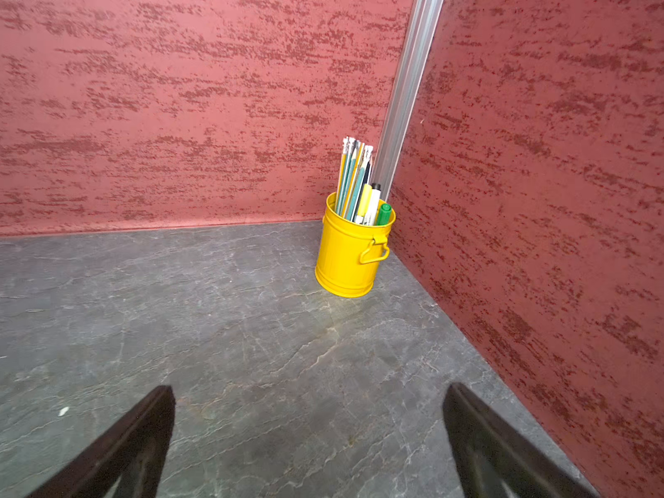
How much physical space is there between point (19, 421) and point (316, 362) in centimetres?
27.0

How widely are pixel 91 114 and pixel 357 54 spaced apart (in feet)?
1.35

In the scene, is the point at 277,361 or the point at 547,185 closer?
the point at 277,361

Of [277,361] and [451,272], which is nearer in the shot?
[277,361]

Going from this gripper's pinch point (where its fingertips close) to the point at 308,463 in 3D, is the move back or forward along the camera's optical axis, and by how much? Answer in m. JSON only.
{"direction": "forward", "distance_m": 0.146}

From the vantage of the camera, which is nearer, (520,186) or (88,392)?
(88,392)

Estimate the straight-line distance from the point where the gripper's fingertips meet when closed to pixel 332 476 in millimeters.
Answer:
193

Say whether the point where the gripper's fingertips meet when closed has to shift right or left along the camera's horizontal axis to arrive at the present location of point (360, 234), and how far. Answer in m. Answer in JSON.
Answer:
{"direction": "right", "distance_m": 0.043}

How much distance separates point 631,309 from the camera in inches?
11.28

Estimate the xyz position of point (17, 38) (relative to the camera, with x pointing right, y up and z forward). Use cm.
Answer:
(-37.3, 23.2, 28.9)

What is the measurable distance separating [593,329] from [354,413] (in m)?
0.25

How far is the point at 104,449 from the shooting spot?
0.201 feet

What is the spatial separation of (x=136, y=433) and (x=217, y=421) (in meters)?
0.21

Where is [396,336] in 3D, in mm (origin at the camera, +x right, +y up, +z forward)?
(81, -105, 373)

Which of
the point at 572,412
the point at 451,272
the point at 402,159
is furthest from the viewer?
the point at 402,159

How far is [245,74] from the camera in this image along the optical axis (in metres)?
0.41

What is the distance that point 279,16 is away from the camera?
0.39 meters

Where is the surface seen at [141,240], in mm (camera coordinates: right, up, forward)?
(-308, 12, 420)

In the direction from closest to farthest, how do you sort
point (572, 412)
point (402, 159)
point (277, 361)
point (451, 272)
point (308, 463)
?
point (308, 463)
point (277, 361)
point (572, 412)
point (451, 272)
point (402, 159)

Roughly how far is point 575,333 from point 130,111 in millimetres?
611

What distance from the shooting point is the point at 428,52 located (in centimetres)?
47.8

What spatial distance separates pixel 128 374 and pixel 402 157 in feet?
1.75

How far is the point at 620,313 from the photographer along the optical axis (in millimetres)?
293

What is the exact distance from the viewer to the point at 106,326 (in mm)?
297

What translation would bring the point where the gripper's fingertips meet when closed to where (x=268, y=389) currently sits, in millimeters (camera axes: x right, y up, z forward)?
(-57, -85, 188)

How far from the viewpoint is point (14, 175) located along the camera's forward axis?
1.171ft

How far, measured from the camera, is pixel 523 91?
1.154ft
